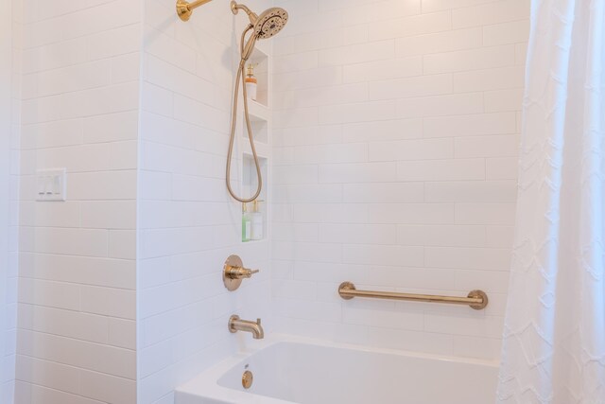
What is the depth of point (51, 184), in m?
1.382
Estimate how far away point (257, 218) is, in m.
1.917
